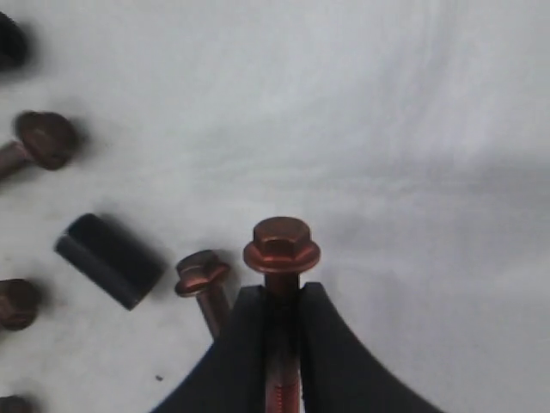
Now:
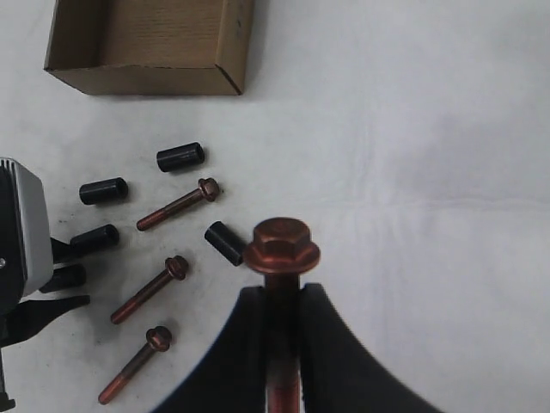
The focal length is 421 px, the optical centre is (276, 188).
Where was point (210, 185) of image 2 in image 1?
[46, 135]
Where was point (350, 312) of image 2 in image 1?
hidden
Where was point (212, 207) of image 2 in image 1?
[67, 177]
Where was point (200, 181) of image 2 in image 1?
[21, 120]
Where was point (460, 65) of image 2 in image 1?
out of view
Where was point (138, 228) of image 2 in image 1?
out of view
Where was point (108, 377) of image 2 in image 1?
out of view
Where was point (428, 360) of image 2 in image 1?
out of view
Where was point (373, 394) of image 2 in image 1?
on the gripper
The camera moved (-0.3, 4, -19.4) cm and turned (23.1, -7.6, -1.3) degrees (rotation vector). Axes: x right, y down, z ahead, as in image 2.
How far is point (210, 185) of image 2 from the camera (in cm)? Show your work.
Match in image 1: (46, 135)
Lens distortion: small
Without the rotation = (46, 135) rotated by (-23.1, 7.6, 1.3) degrees = (108, 302)
Parallax in y = 302 - 185 = 117 px
Pixels from centre = 302 - 188 = 114 px
Depth = (focal length × move down - pixels from centre × move ahead) / parallax = (421 × 4 - 114 × (-19.4)) / 117 = (1684 - (-2211.6)) / 117 = 3895.6 / 117 = 33.3 cm
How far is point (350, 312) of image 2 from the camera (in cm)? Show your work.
Match in image 1: hidden, so can't triangulate
Depth by eye ≈ 30.8 cm
